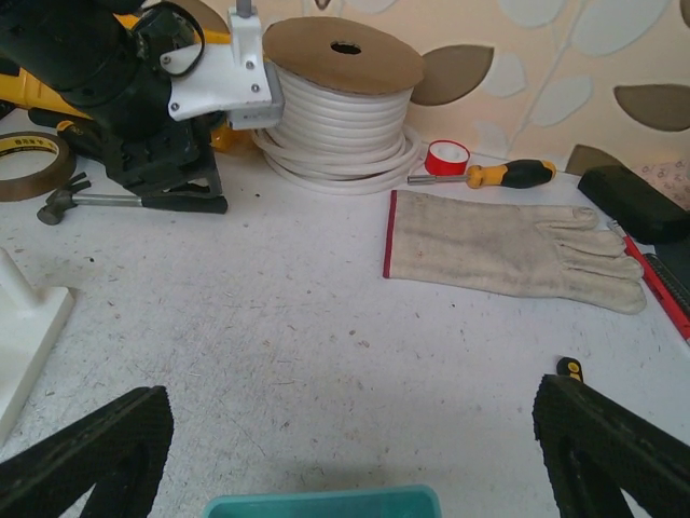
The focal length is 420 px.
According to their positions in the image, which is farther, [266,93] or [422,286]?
[422,286]

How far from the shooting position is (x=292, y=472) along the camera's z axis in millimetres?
262

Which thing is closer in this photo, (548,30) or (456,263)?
(456,263)

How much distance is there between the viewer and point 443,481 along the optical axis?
0.877ft

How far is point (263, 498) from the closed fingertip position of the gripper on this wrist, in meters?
0.13

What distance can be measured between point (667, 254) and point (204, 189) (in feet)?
1.58

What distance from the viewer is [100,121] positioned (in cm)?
28.4

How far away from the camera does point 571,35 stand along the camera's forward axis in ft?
1.55

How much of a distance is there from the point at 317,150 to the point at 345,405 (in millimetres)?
264

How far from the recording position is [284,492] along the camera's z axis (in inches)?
9.98

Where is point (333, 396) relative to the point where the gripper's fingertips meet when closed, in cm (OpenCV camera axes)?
(-0.7, 6.7, 20.5)

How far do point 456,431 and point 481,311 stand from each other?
11.5 cm

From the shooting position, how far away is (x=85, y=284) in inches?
13.57

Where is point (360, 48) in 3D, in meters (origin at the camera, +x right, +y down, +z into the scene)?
(0.020, -0.226, 0.451)

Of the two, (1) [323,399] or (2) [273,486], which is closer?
(2) [273,486]

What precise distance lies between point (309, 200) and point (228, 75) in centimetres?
18.9

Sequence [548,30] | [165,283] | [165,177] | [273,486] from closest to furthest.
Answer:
[273,486]
[165,177]
[165,283]
[548,30]

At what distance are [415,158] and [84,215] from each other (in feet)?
1.18

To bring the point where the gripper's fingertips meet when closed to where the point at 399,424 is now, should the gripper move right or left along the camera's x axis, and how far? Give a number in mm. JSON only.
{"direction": "right", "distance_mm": 39}

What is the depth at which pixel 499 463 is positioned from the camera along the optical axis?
278 mm

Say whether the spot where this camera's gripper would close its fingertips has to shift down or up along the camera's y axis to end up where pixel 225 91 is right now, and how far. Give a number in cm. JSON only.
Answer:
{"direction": "up", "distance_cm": 14.3}

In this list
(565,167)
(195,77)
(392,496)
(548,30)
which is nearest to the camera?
(392,496)

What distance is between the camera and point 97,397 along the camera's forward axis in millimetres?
281

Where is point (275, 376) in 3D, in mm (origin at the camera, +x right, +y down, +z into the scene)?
(-49, 87, 307)

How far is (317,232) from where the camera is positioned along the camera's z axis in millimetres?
417

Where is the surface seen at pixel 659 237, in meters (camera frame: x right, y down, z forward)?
(0.337, -0.020, 0.440)

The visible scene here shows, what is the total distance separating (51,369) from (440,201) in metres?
0.38
